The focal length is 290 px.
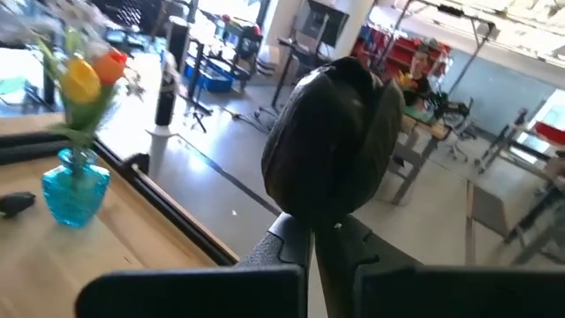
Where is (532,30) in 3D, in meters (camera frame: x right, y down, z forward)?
(3.292, -1.757, 3.847)

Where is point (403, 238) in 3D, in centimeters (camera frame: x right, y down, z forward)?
(104.2, 71.5, 259.8)

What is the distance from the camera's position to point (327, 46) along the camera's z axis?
3429 mm

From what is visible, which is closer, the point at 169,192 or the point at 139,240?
the point at 139,240

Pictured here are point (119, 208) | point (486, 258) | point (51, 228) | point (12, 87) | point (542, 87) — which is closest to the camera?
point (51, 228)

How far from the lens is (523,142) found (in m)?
4.05

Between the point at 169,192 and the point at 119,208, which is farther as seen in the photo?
the point at 169,192

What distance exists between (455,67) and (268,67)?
2663 mm

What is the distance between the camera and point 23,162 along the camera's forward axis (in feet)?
1.82

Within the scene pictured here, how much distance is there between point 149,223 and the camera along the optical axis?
21.39 inches

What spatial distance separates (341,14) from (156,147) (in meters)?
2.44

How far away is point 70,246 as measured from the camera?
447mm

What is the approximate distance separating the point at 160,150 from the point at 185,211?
2.02m

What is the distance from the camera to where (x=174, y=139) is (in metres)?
2.64

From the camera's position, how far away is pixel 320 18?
3313 mm

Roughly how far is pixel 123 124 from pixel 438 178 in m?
4.23

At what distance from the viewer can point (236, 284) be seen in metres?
0.04
